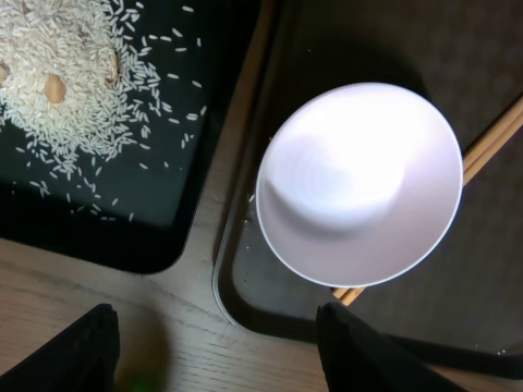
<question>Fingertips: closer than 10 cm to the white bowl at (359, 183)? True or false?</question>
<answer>false</answer>
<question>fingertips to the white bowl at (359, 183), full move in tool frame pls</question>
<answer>right by 9.8 cm, down by 2.5 cm, forward by 14.9 cm</answer>
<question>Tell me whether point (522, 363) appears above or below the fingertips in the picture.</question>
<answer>below</answer>
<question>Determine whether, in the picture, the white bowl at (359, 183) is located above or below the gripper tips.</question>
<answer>above</answer>
